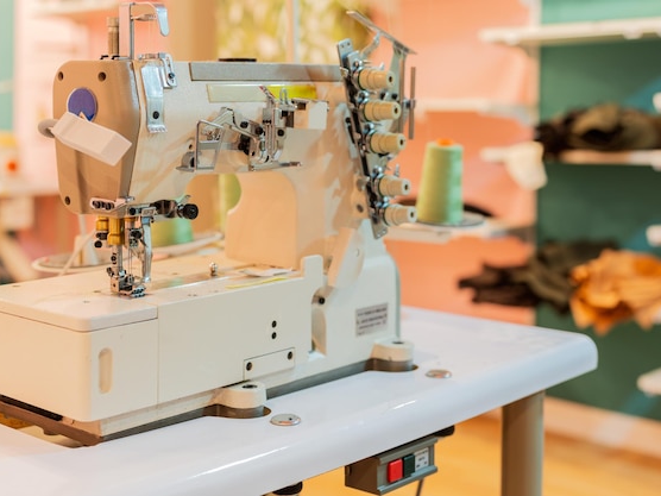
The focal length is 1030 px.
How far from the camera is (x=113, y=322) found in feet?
4.36

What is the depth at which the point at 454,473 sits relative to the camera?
11.2 feet

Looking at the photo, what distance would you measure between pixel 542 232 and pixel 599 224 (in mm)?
247

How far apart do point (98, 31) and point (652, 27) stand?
10.9ft

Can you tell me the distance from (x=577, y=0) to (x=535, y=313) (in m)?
1.20

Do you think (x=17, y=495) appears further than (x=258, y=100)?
No

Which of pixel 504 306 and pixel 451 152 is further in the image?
pixel 504 306

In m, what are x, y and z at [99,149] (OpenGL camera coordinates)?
(-0.31, 0.13, -1.36)

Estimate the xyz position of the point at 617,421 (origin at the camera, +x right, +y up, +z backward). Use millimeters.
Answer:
(1057, -639, -3775)

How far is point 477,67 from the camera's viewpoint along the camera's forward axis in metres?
4.08

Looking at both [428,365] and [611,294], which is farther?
[611,294]

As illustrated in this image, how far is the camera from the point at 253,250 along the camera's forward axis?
174 centimetres

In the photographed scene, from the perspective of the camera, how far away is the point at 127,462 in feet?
4.23

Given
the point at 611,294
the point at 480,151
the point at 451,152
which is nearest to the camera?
the point at 451,152

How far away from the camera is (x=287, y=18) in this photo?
1876mm

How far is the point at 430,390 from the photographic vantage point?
162cm

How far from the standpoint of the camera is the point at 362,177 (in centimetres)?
172

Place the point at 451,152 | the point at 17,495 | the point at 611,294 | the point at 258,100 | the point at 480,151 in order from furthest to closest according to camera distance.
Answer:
the point at 480,151, the point at 611,294, the point at 451,152, the point at 258,100, the point at 17,495

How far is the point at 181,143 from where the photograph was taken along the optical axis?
1477 millimetres

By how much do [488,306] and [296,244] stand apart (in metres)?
2.62

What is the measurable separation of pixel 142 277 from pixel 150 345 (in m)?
0.13

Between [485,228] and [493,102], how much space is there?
46 cm

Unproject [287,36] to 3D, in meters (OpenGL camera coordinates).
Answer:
(-0.08, 0.39, -1.87)
